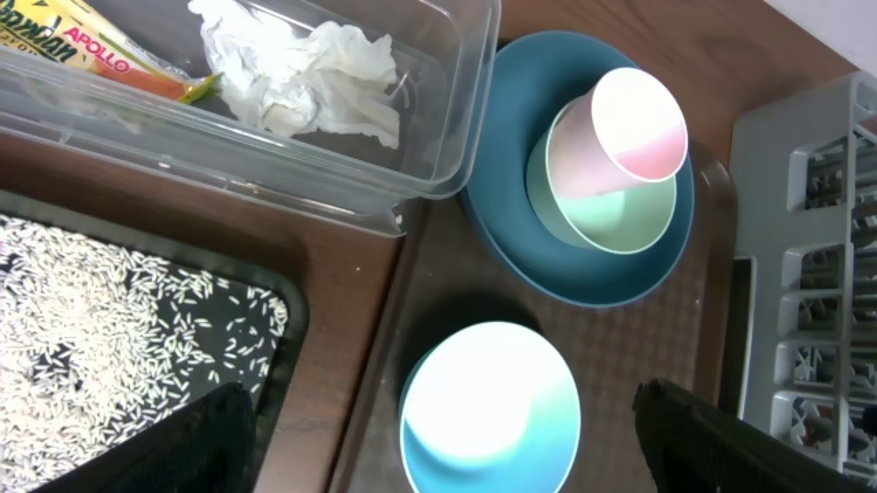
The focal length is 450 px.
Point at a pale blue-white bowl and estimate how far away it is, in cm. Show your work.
Position in the image: (489, 412)
Edges: (402, 406), (580, 406)
Span in the image = 580 - 402 = 178 px
True span ≈ 11.6 cm
Distance from the camera = focal length × true span / span in the image = 450 × 11.6 / 178 = 29.3 cm
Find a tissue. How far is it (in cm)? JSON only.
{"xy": [309, 74], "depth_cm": 27.0}
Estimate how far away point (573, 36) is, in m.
0.335
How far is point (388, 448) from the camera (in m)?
0.284
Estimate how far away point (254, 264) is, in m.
0.264
